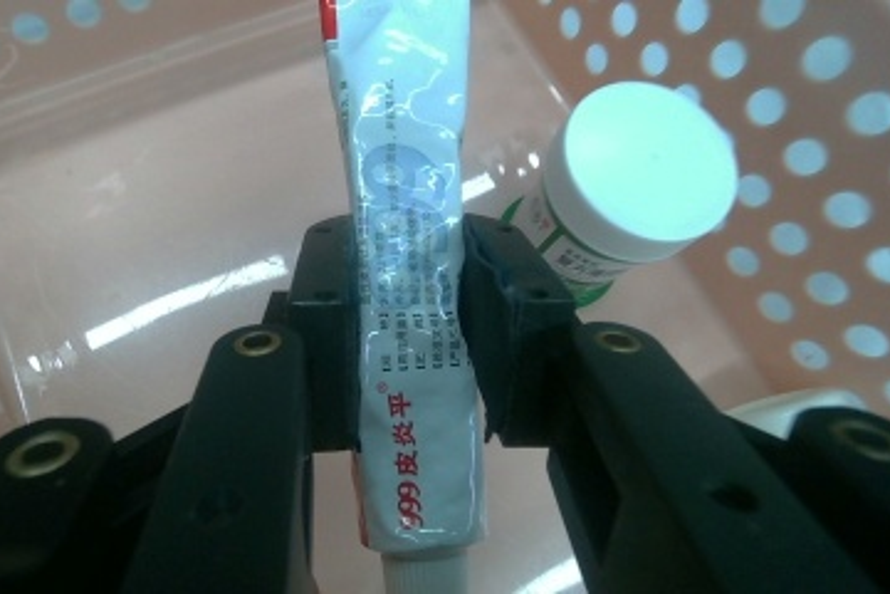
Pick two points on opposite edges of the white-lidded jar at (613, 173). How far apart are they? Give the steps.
True size ≈ 3.6 cm
Opposite edges: (568, 122), (679, 249)
Size in the image = sqrt((679 - 568)^2 + (249 - 122)^2) = 169 px
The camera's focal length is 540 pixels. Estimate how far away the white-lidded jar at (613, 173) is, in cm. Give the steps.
Depth = focal length * true size / size in the image = 540 * 3.6 / 169 = 11.5 cm
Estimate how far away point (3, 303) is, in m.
0.148
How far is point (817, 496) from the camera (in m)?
0.060
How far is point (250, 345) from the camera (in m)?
0.079
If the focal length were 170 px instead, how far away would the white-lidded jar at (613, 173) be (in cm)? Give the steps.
Depth = focal length * true size / size in the image = 170 * 3.6 / 169 = 3.6 cm
